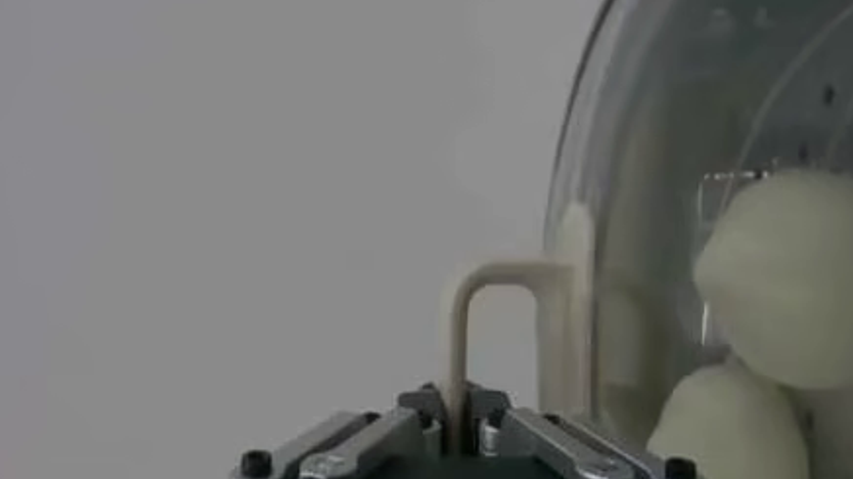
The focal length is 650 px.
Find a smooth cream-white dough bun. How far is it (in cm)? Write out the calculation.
Position in the image: (803, 278)
Edge pixels: (801, 171), (801, 388)
Span in pixels = 388 - 171 = 217 px
Physical span: about 7.2 cm
Depth = focal length * physical span / span in pixels = 650 * 7.2 / 217 = 21.6 cm
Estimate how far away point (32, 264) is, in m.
0.503
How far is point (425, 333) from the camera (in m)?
0.509
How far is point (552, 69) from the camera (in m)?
0.520
